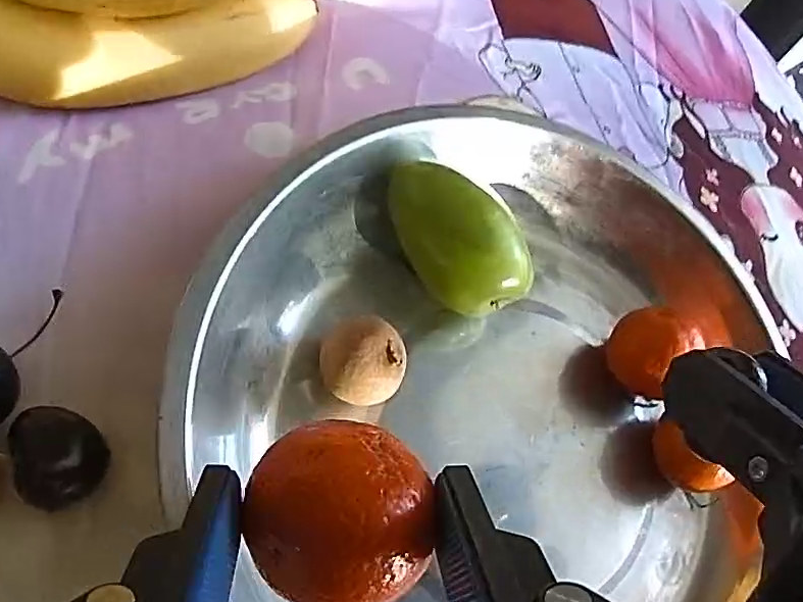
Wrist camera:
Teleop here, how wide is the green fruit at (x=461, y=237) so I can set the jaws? It measures about 3.5 cm.
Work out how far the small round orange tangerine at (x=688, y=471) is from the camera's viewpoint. It's roughly 18.6 cm from the lens.
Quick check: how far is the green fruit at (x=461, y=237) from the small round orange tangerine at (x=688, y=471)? Just about 11.3 cm.
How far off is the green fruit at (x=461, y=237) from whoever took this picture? The camera is 18.9 cm from the green fruit at (x=461, y=237).
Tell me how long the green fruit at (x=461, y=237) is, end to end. About 5.3 cm.
